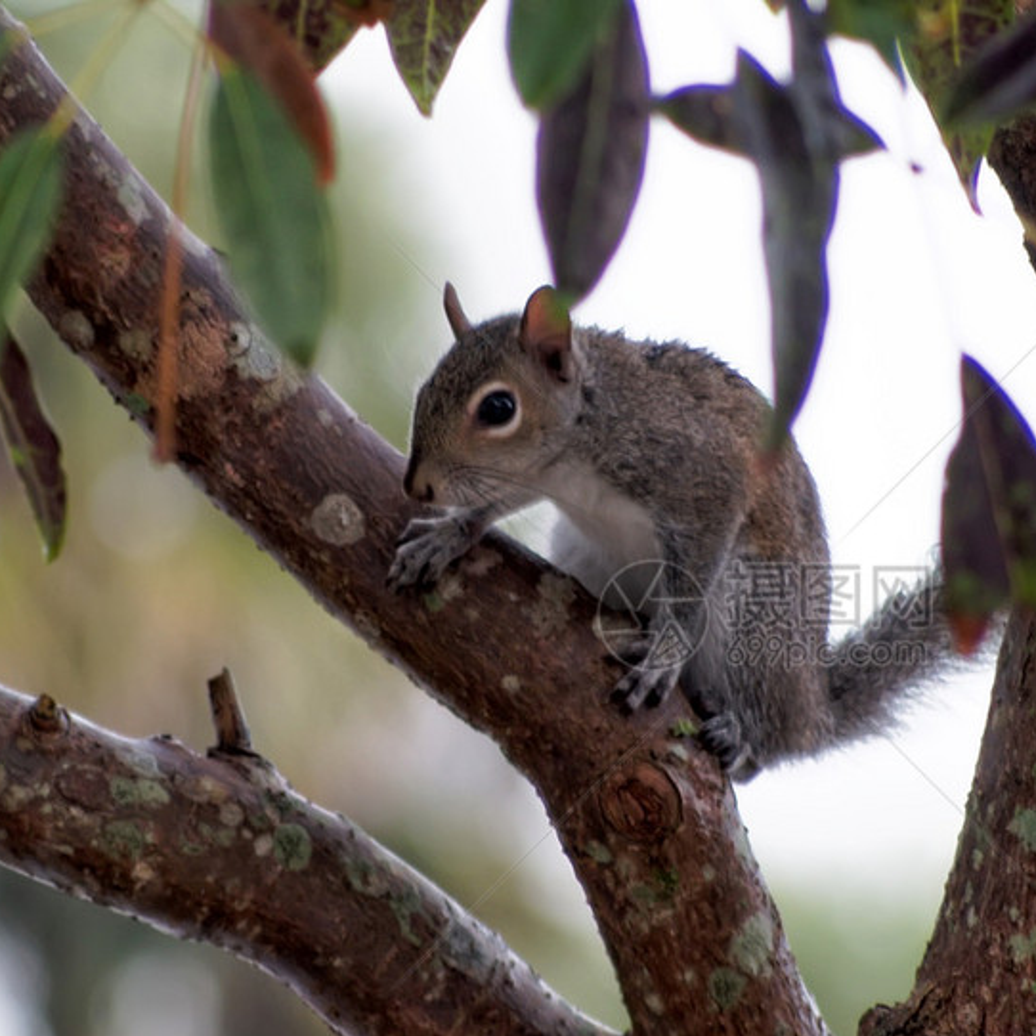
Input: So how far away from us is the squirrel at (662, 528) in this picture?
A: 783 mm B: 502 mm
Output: A
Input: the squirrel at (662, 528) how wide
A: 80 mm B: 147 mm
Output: A
